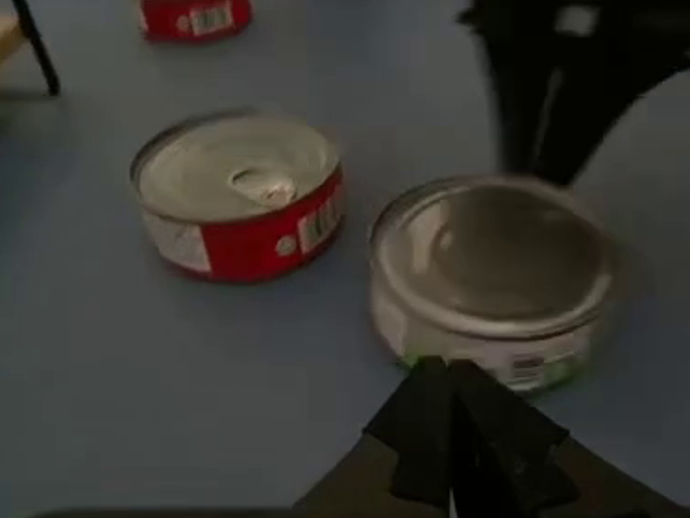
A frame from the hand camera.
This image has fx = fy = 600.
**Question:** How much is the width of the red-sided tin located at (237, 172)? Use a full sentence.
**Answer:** The estimated width of the red-sided tin located at (237, 172) is 3.2 in.

